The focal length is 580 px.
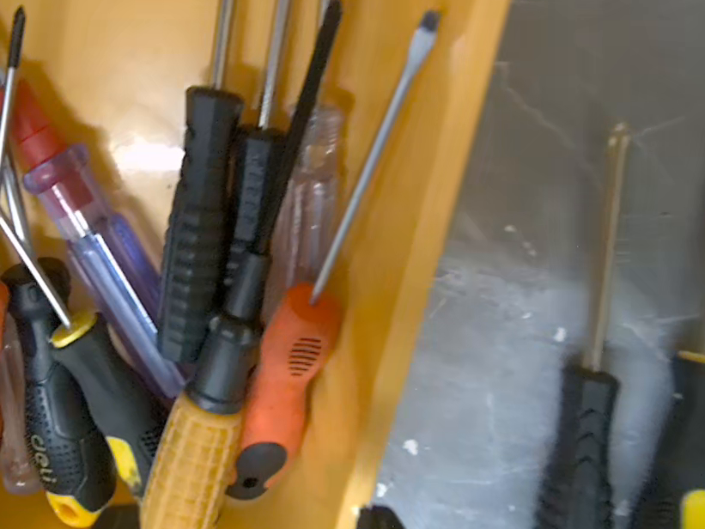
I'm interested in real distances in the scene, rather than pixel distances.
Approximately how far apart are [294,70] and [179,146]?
1.58 inches

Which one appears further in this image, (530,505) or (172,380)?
(530,505)

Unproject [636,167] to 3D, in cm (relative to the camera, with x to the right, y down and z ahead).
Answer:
(8.7, -3.0, 20.6)

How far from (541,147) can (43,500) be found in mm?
200

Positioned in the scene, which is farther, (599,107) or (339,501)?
(599,107)

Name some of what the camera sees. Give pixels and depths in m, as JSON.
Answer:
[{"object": "yellow-handled screwdriver", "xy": [185, 495], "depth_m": 0.160}]

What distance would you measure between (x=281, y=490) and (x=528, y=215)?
0.115 m

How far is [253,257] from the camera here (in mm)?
156

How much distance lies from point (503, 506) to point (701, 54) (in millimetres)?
148

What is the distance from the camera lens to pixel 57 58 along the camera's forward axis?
0.155 m

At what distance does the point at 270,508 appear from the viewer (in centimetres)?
18.3

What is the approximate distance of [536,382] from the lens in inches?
8.30

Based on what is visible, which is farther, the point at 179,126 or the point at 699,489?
the point at 699,489

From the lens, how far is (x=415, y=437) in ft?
0.699

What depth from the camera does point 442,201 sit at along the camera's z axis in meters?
0.114

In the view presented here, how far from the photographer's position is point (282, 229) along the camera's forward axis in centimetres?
16.4

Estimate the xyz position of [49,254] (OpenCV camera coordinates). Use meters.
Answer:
(-0.096, -0.002, 0.168)

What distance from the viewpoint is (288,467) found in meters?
0.179
